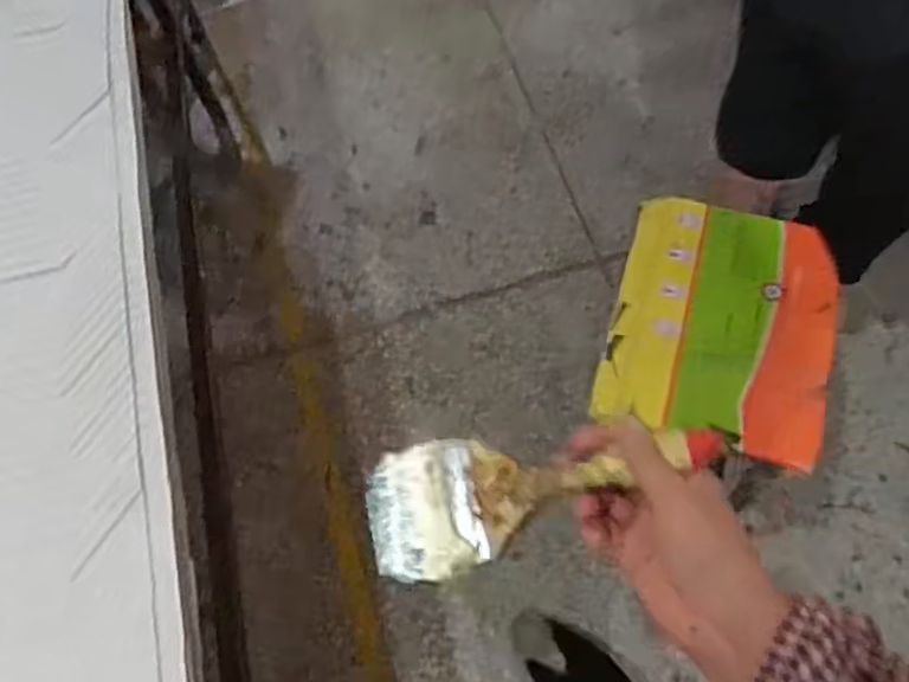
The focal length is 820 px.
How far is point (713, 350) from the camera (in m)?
0.921
